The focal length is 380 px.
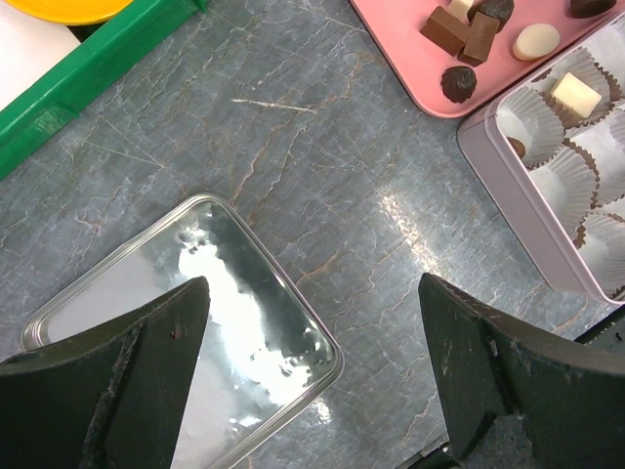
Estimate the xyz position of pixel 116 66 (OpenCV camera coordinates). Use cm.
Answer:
(-14.6, -12.2, 27.4)

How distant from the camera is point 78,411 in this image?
6.9 cm

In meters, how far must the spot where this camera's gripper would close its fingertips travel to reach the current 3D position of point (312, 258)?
0.164

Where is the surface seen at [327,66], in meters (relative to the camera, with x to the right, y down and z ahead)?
(0.008, -0.138, 0.312)

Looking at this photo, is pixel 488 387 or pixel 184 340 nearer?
pixel 488 387

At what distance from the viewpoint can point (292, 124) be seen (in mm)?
309

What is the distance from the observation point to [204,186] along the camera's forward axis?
0.303 meters

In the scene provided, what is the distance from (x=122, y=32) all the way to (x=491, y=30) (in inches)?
10.81

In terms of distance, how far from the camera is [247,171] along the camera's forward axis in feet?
1.005

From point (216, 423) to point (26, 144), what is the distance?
252 mm

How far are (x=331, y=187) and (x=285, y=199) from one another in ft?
0.127

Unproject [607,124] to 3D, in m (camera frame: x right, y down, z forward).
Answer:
(0.245, -0.094, 0.320)

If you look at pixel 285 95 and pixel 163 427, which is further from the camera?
pixel 285 95

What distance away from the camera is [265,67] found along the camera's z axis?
1.005 ft

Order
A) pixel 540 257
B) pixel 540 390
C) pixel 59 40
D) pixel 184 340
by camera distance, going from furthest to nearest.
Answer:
pixel 540 257
pixel 59 40
pixel 184 340
pixel 540 390

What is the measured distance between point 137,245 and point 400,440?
0.270 m

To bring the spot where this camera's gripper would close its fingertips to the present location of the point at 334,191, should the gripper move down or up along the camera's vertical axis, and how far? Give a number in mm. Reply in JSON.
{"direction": "up", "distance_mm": 54}

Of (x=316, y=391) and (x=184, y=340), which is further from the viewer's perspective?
(x=316, y=391)

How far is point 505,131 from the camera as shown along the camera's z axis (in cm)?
32.1

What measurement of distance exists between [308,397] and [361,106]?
243mm

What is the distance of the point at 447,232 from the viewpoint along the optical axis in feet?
1.067

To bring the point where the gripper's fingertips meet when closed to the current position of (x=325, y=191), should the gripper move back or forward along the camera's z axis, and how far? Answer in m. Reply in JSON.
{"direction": "forward", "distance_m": 0.164}

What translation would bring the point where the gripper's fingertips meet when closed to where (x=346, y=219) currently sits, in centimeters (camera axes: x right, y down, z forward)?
(2.5, -3.2, 16.6)

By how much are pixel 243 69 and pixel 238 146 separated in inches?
2.40

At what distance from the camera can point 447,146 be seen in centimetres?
32.4

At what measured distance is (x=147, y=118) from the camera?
0.975 feet

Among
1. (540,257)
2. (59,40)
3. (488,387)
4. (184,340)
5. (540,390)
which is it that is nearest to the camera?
(540,390)
